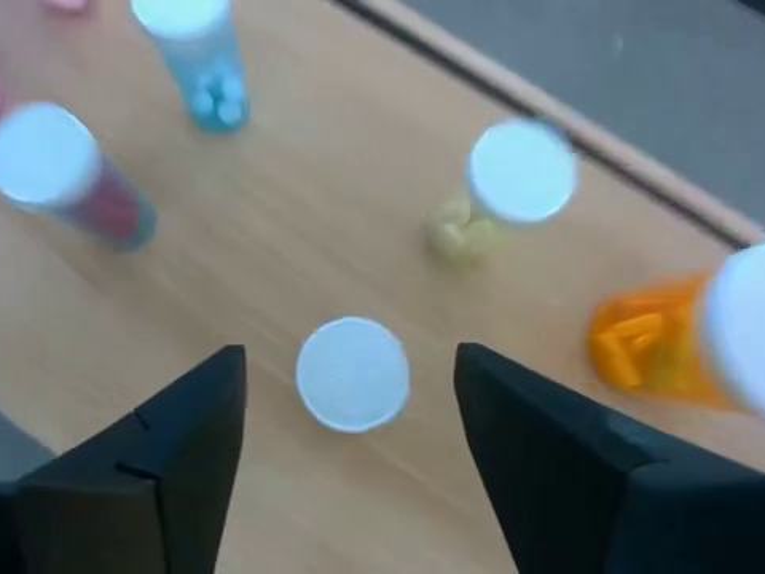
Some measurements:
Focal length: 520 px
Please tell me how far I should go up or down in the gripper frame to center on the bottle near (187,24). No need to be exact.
up 7 centimeters
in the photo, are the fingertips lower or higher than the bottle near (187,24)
lower
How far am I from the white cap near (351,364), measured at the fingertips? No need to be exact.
1 centimeter
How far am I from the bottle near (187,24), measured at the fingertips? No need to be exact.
10 centimeters
